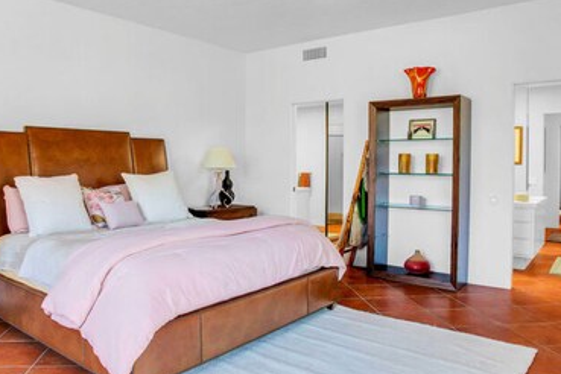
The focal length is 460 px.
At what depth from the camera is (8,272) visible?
3456mm

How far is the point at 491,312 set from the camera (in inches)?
167

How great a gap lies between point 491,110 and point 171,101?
370cm

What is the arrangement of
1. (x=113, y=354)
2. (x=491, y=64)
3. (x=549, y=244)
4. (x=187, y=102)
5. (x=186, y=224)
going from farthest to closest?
(x=549, y=244), (x=187, y=102), (x=491, y=64), (x=186, y=224), (x=113, y=354)

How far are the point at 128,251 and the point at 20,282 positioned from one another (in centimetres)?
121

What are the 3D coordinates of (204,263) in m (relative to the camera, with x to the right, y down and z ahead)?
(-0.48, 0.47, 2.84)

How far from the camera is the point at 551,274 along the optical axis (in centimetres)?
571

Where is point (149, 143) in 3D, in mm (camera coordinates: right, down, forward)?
(-1551, -514, 5316)

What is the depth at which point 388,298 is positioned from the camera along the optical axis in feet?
15.1

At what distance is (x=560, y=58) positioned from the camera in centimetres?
469

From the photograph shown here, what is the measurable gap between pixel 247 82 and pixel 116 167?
2.79 meters

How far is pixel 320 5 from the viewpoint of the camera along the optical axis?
4.74m

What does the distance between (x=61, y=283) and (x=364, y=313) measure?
250cm

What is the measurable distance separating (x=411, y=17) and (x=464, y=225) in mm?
2360

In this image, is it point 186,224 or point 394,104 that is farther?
point 394,104

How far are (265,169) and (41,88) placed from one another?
3.28m

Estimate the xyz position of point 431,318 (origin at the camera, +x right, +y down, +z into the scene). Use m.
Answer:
(1.25, 1.10, 4.05)

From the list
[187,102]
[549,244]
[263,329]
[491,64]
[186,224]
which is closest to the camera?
[263,329]

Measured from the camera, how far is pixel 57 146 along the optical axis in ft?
14.2

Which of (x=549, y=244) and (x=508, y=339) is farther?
(x=549, y=244)

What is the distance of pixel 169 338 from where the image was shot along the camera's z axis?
2597 mm

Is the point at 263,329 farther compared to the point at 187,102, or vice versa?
the point at 187,102

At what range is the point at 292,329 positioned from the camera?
366 centimetres
